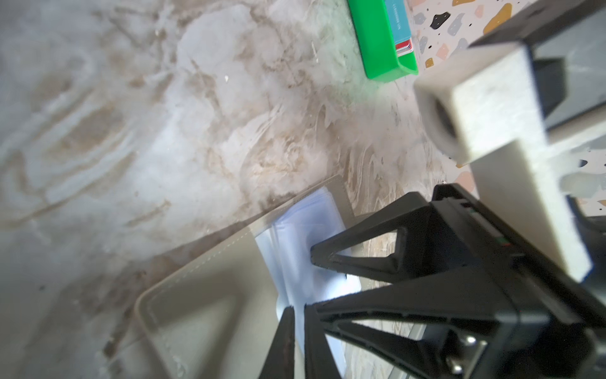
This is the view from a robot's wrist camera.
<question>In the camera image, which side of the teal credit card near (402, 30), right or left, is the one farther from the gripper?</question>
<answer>Right.</answer>
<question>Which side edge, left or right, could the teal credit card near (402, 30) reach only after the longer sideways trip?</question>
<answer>Left.</answer>
